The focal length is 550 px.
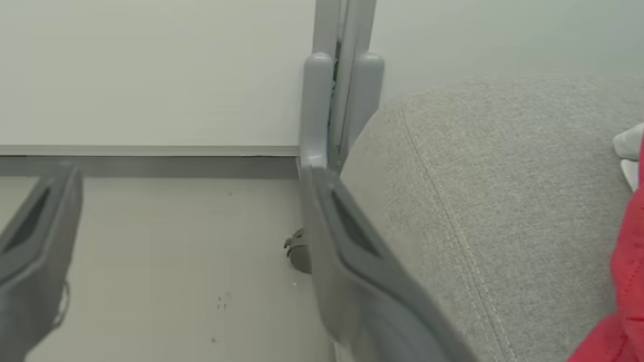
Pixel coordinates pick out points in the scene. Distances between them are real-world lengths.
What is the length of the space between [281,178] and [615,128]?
563 millimetres

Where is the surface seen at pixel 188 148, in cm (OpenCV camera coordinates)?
(-20.8, -5.0, 85.5)

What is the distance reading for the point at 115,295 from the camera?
70.1 centimetres

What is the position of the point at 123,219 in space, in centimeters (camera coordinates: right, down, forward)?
(-30.1, 6.4, 81.0)

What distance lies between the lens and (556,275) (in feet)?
1.10

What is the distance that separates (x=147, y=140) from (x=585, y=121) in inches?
23.61

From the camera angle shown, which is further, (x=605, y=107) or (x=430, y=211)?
(x=605, y=107)

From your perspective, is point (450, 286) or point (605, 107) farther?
point (605, 107)

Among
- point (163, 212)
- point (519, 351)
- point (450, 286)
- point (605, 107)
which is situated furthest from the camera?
point (163, 212)

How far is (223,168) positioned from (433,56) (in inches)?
14.63

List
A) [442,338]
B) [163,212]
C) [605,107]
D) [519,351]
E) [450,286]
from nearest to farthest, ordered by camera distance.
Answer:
1. [442,338]
2. [519,351]
3. [450,286]
4. [605,107]
5. [163,212]

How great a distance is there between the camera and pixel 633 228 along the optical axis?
0.29 metres

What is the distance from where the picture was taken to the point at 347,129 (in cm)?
84.9

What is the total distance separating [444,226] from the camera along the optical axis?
386 millimetres

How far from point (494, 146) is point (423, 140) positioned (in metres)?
0.05

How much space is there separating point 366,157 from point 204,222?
39.5 centimetres

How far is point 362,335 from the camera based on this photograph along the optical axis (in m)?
0.08

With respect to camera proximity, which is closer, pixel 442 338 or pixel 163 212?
pixel 442 338

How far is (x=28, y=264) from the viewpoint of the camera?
7.7 centimetres

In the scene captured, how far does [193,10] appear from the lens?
719 mm

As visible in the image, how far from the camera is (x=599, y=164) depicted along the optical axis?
400mm

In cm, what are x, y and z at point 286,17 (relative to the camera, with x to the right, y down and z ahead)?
(-4.5, -22.3, 74.6)

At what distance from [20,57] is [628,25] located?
83.4 cm
